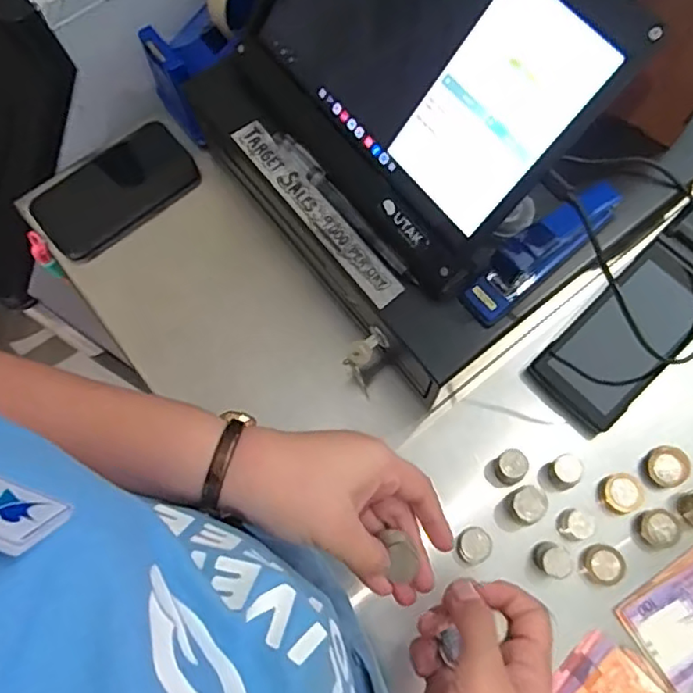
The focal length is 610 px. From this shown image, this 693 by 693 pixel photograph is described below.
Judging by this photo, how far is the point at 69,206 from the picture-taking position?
57.7 cm

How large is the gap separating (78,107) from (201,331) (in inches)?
10.01

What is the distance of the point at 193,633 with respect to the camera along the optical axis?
219 mm

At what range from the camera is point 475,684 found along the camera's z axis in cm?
29.1

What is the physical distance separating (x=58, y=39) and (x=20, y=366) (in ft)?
1.122

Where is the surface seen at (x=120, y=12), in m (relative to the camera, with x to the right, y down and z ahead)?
(-0.196, -0.291, 0.537)

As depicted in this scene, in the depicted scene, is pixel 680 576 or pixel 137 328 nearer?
pixel 680 576

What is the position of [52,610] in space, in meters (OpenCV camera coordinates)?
(-0.078, 0.071, 0.167)

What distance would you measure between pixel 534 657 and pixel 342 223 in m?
0.315

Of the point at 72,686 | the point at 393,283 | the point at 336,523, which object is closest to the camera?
the point at 72,686

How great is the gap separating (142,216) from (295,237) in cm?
16.8

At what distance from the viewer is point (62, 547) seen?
0.180 m

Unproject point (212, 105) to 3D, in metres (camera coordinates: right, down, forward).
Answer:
(-0.120, -0.216, 0.550)

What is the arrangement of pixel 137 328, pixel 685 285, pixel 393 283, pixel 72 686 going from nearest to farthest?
pixel 72 686, pixel 393 283, pixel 685 285, pixel 137 328

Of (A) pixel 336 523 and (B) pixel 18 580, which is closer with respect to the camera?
(B) pixel 18 580

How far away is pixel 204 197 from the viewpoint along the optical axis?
0.592m

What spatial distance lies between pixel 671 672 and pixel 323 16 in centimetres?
54.7

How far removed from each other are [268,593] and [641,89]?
1.498 ft

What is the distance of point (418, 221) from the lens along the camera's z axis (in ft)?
1.412

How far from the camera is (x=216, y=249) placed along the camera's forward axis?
58.5cm

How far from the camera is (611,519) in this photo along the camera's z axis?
1.619 ft

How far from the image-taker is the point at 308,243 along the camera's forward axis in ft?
1.625

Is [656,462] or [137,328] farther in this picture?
[137,328]
